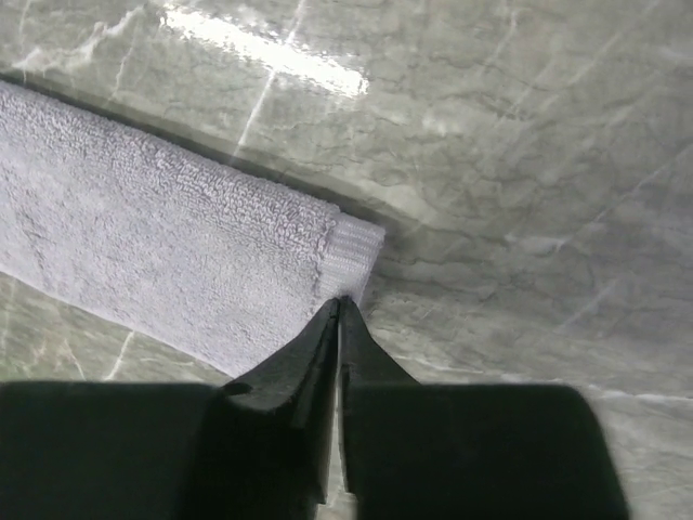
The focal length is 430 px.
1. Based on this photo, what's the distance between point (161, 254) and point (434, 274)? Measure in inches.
4.5 in
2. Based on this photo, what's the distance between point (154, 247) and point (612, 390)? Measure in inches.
7.5 in
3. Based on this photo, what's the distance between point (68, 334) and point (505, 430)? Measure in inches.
12.7 in
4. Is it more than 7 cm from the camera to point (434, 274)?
yes
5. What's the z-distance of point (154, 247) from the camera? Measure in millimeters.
181 mm
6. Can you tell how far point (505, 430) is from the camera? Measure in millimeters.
32 mm
